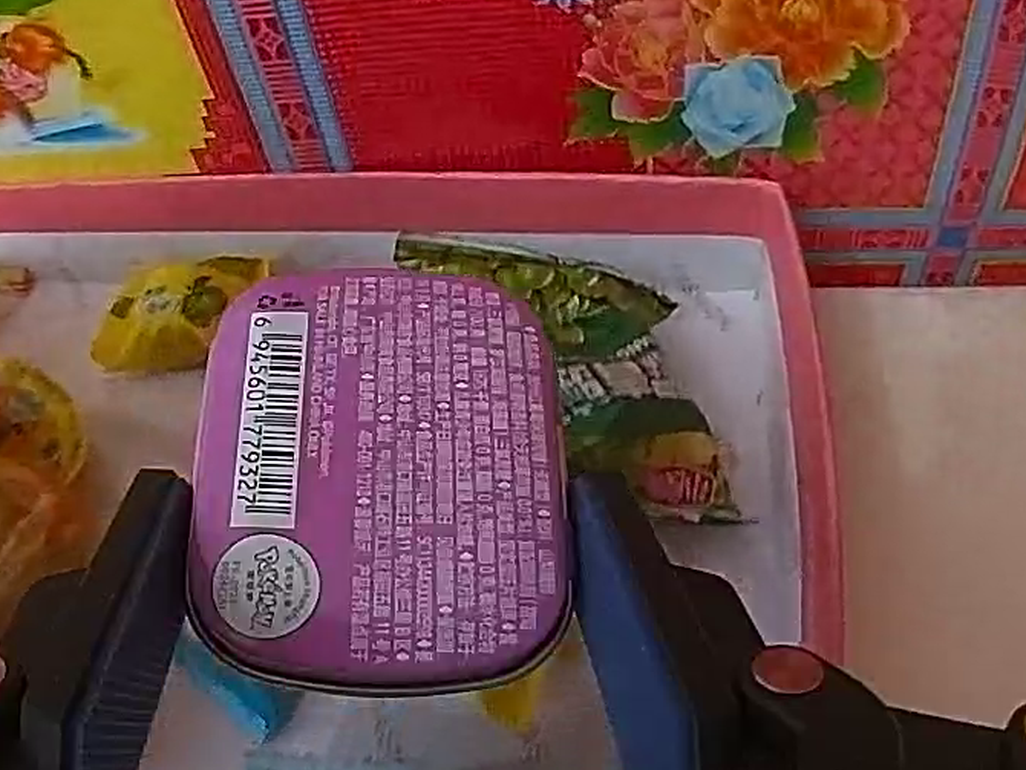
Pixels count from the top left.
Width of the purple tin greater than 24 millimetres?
yes
